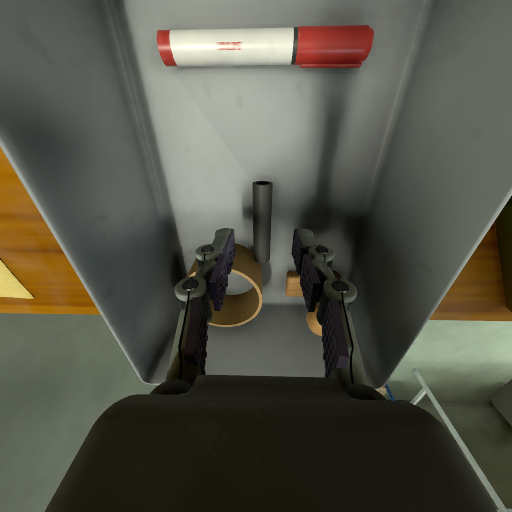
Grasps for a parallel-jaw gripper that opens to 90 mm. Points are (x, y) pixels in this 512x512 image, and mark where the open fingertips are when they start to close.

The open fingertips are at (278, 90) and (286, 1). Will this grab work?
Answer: Yes

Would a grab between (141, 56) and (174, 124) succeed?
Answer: No

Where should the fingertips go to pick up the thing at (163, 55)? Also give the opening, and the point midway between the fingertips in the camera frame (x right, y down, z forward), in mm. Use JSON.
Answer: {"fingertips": [[261, 10], [279, 85]], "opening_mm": 39, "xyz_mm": [10, -140, 138]}

